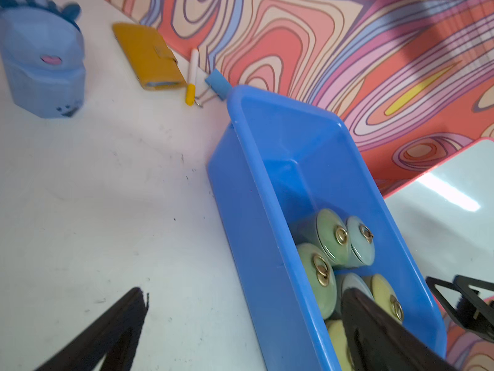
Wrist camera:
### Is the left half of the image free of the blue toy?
No

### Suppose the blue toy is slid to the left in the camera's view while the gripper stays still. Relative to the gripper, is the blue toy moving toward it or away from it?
Away from it

